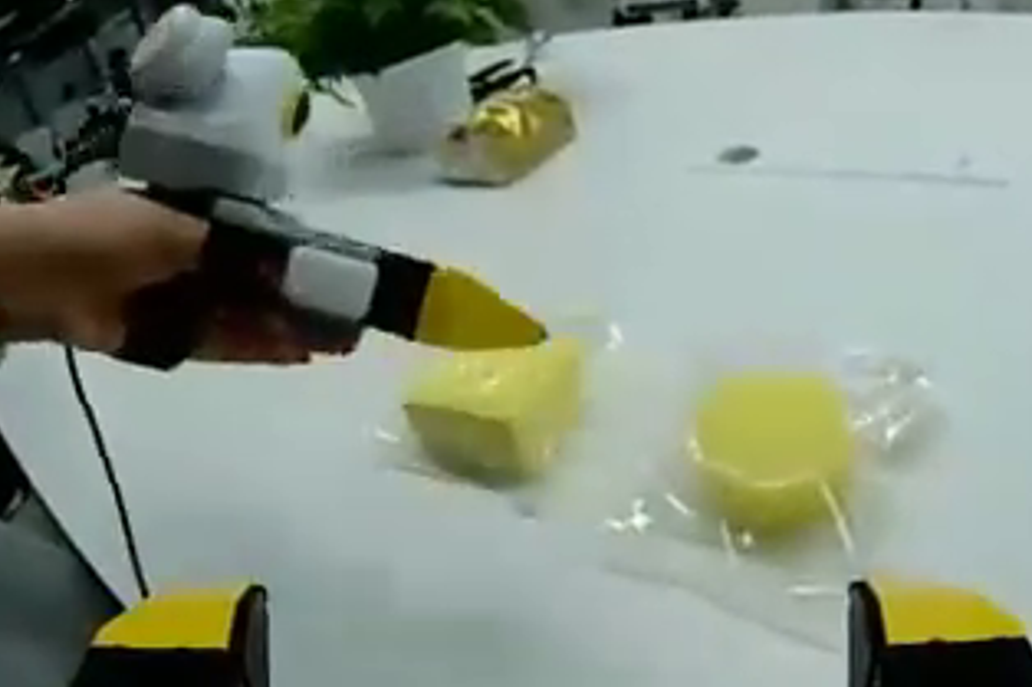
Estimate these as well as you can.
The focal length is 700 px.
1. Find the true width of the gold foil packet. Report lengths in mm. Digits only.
90
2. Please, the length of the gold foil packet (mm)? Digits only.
152
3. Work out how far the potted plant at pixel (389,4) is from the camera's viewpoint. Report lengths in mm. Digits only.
748
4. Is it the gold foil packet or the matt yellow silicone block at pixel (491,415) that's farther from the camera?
gold foil packet
